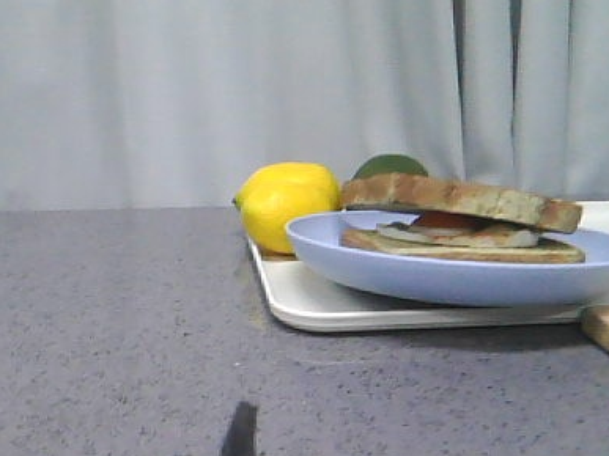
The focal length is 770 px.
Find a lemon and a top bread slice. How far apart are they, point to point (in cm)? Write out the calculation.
Lemon: at (285, 202), depth ~ 57.7 cm
Top bread slice: at (460, 198), depth ~ 47.2 cm
Difference in the image plane ~ 10.0 cm
Depth difference = 57.7 - 47.2 = 10.5 cm
Straight-line distance = sqrt(difference in the image plane**2 + depth difference**2) = sqrt(10.0**2 + 10.5**2) = 14.5 cm
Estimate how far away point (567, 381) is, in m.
0.397
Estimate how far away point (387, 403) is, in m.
0.379
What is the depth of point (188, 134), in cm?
75.6
